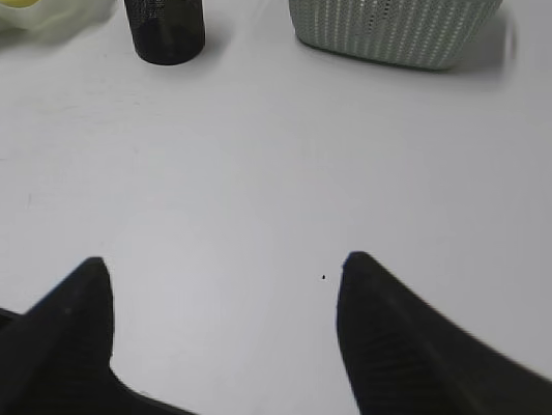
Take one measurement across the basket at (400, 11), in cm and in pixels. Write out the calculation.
Real size ≈ 18.4 cm
Edges: (291, 14), (493, 14)
Size in pixels = 493 − 291 = 202 px
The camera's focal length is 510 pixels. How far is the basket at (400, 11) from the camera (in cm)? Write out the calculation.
Distance from the camera = focal length × real size / size in pixels = 510 × 18.4 / 202 = 46.5 cm
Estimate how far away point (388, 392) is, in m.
0.092
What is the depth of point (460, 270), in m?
0.374
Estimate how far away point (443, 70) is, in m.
0.509
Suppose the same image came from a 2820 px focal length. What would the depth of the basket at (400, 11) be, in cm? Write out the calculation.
Distance from the camera = focal length × real size / size in pixels = 2820 × 18.4 / 202 = 256.9 cm
